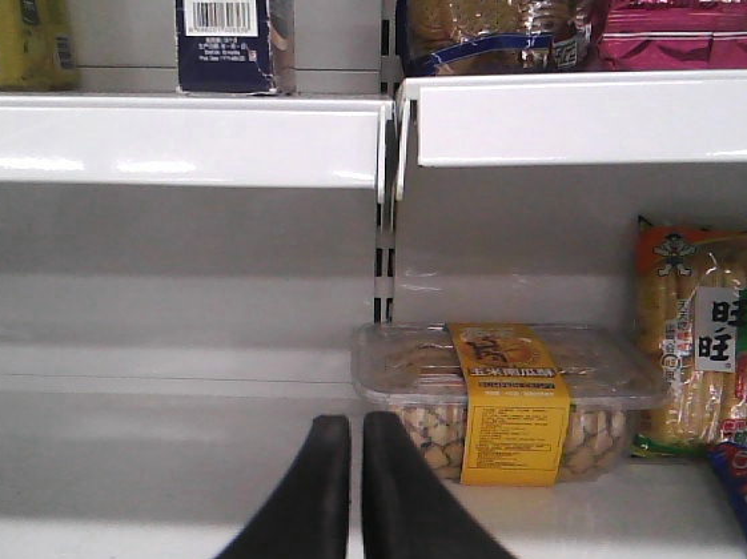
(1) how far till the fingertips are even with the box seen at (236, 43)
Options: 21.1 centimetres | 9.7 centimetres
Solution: 21.1 centimetres
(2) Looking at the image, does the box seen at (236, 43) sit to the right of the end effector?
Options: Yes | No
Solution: No
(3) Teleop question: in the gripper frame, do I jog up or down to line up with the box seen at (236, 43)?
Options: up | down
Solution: up
